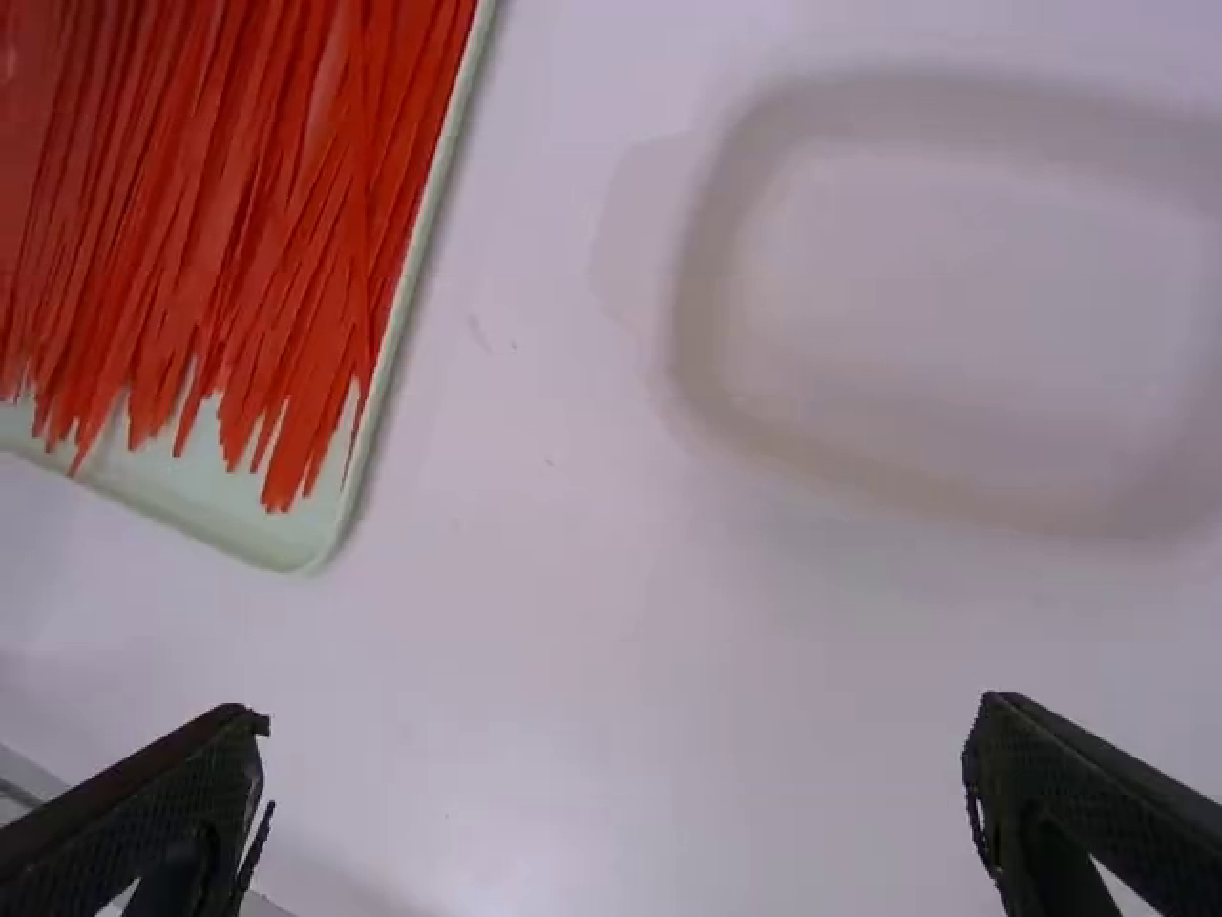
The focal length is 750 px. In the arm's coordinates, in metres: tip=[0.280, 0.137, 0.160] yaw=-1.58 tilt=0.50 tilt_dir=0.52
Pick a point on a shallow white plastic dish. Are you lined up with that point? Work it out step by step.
Shallow white plastic dish: pixel (188, 491)
Spot straight below the gripper: (758, 548)
Offset right in the image ≈ -0.262 m
Offset up in the image ≈ 0.020 m
Image right, in the arm's axes = (cos(yaw), sin(yaw)) = (cos(-1.58), sin(-1.58)) = (-0.009, -1.000)
Image up, in the arm's axes = (-sin(yaw), cos(yaw)) = (1.000, -0.009)
Move = offset right * image right + offset up * image up = -0.262 * (-0.009, -1.000) + 0.020 * (1.000, -0.009) = (0.022, 0.262) m
Goal = tip + move = (0.280, 0.137) + (0.022, 0.262) = (0.302, 0.399) m
Distance to move = sqrt(0.022^2 + 0.262^2) = 0.263 m
Lined up (within 0.02 m)? 0.263 >= 0.02, so no
